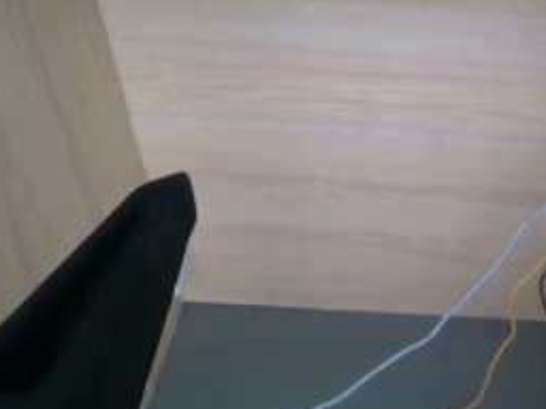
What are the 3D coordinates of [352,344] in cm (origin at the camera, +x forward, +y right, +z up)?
(121.8, 13.9, -24.1)

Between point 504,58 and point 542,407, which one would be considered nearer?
point 504,58

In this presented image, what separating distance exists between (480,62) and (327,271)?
47.0 centimetres

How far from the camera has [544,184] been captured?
3.263 ft

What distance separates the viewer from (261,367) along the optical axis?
121.1cm

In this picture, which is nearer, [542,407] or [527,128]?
[527,128]

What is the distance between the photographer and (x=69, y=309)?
10.7cm

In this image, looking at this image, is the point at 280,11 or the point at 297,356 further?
the point at 297,356

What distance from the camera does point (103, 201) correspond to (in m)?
0.980

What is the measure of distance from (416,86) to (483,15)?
0.424 ft

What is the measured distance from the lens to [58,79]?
2.788ft

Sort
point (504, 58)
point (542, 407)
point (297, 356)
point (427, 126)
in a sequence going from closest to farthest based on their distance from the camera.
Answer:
point (504, 58), point (427, 126), point (542, 407), point (297, 356)

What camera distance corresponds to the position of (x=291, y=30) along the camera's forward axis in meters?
0.903

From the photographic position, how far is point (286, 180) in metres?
1.077

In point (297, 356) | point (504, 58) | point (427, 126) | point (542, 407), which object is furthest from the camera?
point (297, 356)

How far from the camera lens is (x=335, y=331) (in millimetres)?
1239

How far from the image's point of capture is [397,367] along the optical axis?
3.863 ft

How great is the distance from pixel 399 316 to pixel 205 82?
538 mm

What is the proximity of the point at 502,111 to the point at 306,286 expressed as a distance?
19.01 inches

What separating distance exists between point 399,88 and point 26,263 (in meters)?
0.481

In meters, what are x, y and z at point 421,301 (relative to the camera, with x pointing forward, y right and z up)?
(1.224, 0.259, -0.172)

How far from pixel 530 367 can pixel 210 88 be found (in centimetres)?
68.1

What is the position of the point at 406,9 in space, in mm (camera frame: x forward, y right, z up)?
(853, 161, 232)
